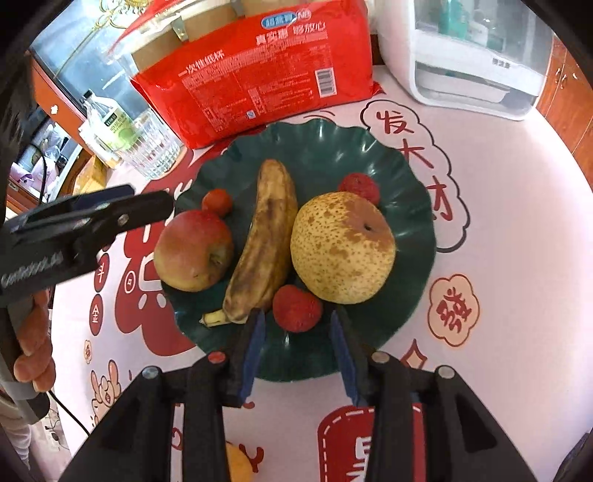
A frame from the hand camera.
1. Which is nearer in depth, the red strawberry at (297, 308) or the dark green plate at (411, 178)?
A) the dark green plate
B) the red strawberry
B
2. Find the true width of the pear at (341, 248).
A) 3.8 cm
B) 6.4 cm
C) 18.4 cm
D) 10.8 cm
B
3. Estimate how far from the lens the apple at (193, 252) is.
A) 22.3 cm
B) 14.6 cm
B
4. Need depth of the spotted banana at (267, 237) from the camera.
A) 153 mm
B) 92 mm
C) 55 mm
A
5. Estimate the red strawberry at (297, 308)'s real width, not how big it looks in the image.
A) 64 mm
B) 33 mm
B
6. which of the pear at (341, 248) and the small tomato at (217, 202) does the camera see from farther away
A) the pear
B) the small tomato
B
